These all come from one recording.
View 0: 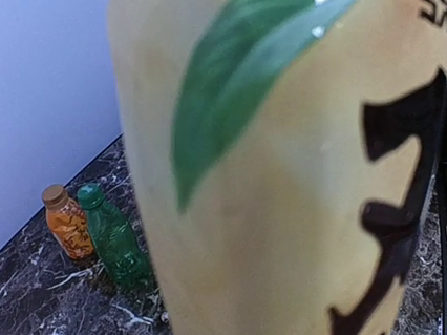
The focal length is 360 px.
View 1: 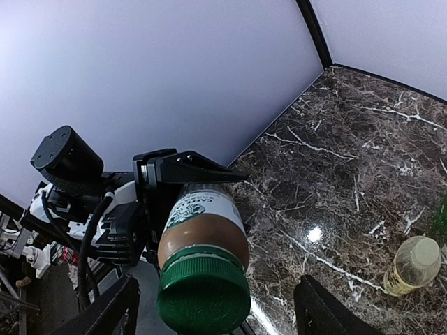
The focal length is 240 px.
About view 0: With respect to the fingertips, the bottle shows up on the left side of the frame.
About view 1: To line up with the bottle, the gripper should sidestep right.
